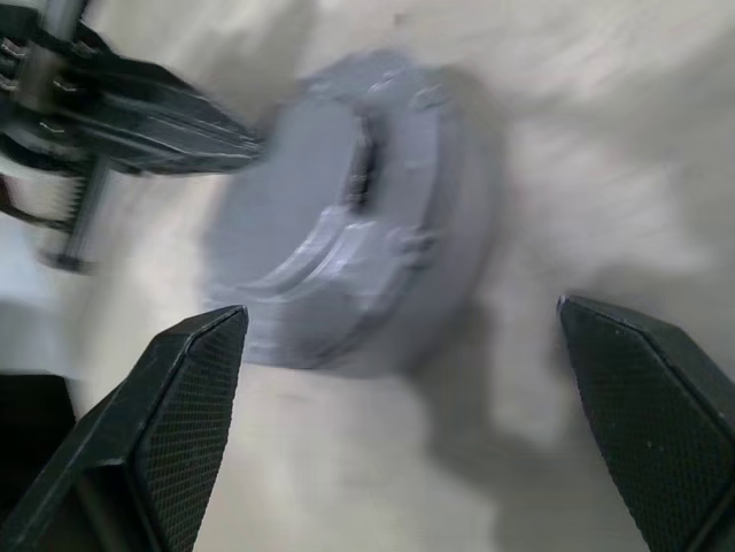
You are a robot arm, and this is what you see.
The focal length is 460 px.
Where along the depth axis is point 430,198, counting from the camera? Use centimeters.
about 9.4 cm
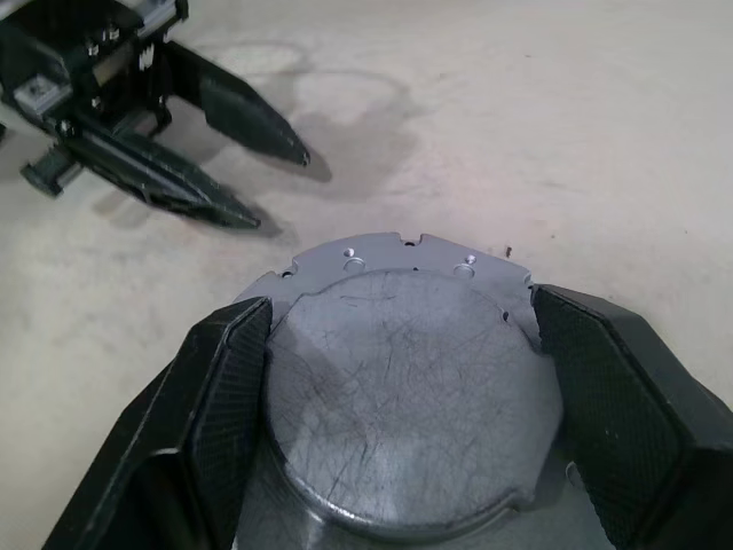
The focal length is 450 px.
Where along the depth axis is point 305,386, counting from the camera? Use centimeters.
about 9.3 cm
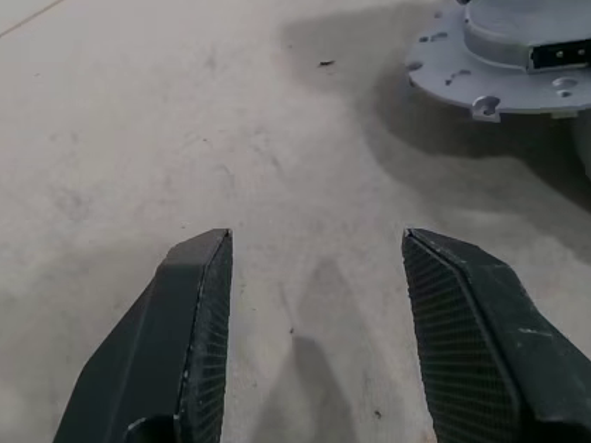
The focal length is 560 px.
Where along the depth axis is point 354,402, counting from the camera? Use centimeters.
about 12.3 cm
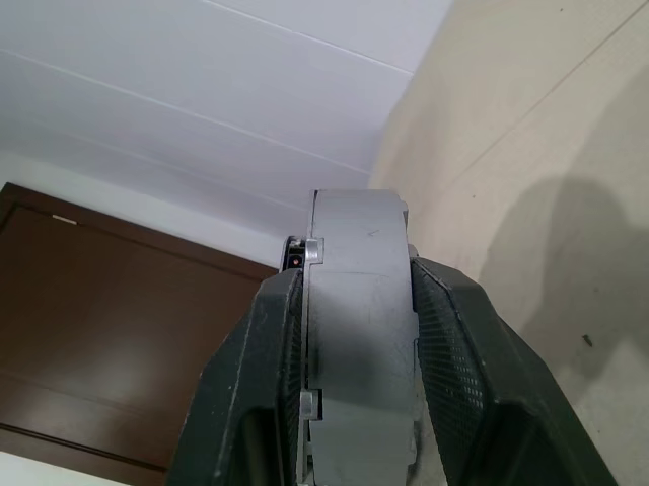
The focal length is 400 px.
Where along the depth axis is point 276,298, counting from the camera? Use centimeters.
about 8.0 cm
